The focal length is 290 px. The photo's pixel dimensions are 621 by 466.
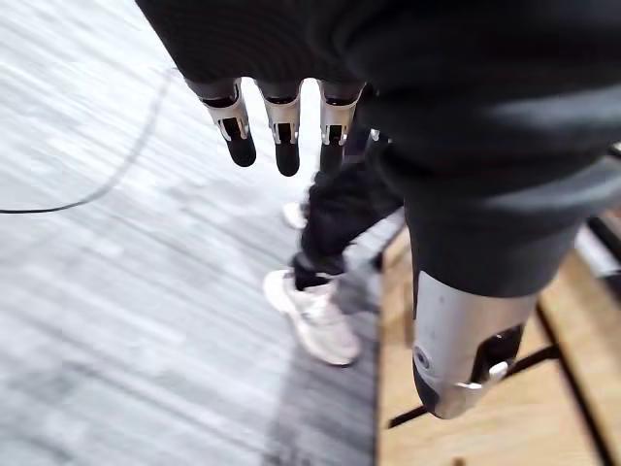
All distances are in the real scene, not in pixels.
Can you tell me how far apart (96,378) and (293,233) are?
662 millimetres

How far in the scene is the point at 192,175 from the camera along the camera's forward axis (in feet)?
3.33

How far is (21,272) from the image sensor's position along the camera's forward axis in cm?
61.1

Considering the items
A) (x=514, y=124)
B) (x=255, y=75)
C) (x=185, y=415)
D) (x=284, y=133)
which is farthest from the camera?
(x=185, y=415)

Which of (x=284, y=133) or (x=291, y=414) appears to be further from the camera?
(x=291, y=414)

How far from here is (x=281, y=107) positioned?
14.4 cm

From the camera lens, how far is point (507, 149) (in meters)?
0.05

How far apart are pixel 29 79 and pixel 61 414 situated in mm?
1088

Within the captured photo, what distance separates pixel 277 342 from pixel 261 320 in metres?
0.07

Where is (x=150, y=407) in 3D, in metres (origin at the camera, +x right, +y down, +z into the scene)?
(-0.316, 0.312, 0.555)

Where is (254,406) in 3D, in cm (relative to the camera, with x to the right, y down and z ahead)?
(-13.8, 35.6, 63.8)

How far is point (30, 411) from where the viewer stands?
484mm

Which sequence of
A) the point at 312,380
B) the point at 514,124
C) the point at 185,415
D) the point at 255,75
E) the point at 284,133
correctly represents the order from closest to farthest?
the point at 514,124 → the point at 255,75 → the point at 284,133 → the point at 185,415 → the point at 312,380

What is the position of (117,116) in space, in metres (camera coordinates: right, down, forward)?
(-0.704, -0.438, 1.035)

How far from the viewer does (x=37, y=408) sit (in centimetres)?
49.1

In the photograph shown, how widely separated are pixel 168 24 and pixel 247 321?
742 millimetres

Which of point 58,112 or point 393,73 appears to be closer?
point 393,73

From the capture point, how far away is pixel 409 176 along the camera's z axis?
0.07 meters

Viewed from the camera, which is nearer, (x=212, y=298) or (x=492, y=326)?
(x=492, y=326)

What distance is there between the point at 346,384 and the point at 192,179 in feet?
2.65

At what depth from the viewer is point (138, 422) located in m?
0.53

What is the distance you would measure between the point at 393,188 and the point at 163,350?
0.70 m

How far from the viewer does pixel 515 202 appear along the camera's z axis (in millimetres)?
61
